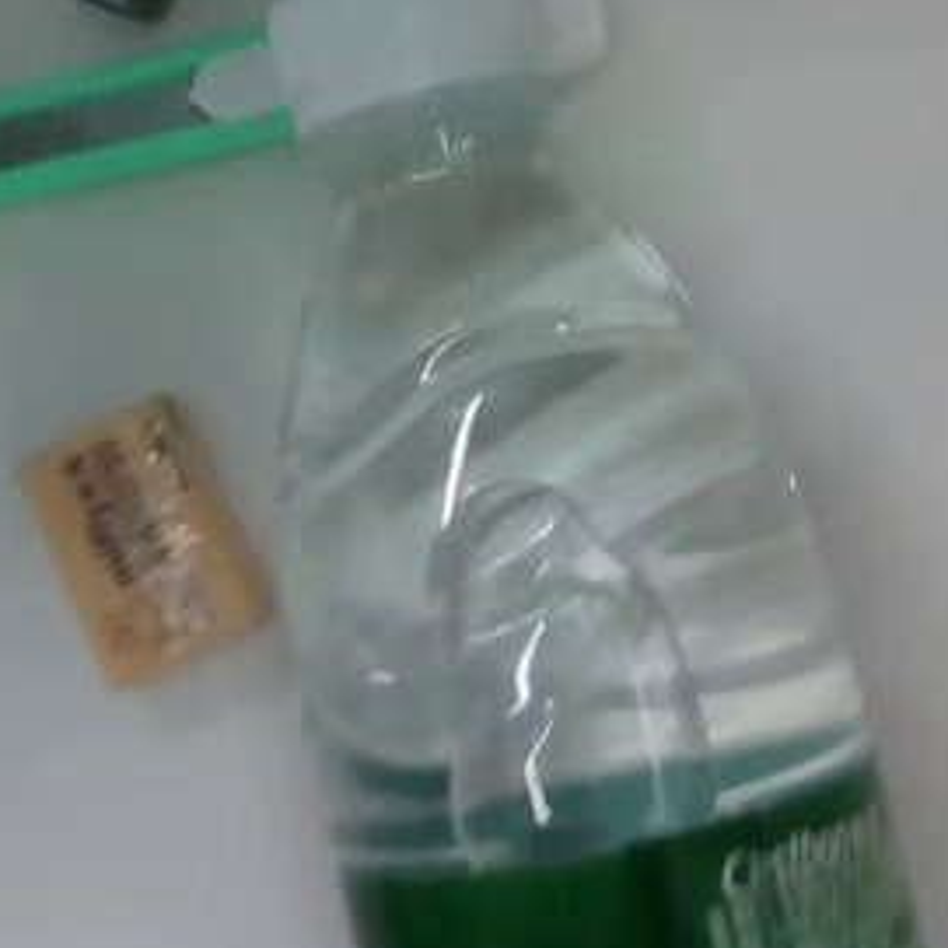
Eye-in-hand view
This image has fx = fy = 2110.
After a quarter turn counterclockwise, is the bottle at x=589, y=736 below or above the eraser?
Above.
If I poke the eraser on its left side, will it slide toward the centre of the photo?
Yes.
